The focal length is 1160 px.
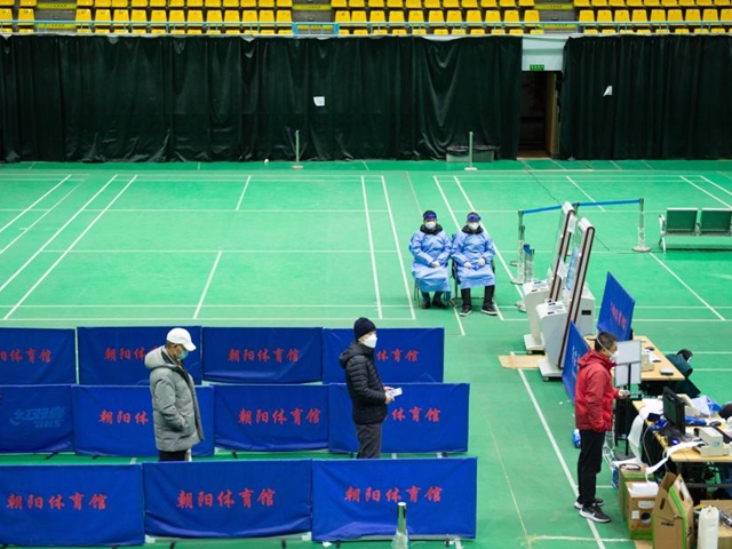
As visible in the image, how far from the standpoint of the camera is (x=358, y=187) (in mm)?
30015

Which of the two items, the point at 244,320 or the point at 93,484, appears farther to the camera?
the point at 244,320

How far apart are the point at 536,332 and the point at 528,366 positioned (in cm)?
70

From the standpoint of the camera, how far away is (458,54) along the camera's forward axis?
111ft

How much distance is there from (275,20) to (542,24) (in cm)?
835

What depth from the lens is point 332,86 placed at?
111 feet

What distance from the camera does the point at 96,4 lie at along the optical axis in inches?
1450

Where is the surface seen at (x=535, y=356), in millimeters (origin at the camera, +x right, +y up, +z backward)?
(2432, -1171, -16619)

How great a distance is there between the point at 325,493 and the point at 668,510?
3.06 metres

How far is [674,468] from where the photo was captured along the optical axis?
11.2 meters

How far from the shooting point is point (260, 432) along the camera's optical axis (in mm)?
12887

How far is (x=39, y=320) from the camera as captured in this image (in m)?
18.1

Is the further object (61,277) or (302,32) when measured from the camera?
(302,32)

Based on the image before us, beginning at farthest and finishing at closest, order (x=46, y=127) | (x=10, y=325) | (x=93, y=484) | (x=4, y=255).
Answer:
(x=46, y=127)
(x=4, y=255)
(x=10, y=325)
(x=93, y=484)

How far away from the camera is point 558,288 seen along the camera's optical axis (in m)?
16.1

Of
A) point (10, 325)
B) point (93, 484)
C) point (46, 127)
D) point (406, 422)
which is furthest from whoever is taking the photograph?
point (46, 127)

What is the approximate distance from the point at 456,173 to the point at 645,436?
69.0 ft

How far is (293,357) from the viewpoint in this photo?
1463 cm

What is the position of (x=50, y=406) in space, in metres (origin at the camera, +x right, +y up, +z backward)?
(-3.46, -1.45, -12.69)

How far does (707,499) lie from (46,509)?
6.19 m

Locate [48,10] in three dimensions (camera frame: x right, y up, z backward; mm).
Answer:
(-10321, 8573, -37587)

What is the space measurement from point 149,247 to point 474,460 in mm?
14134

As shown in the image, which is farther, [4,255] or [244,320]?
[4,255]
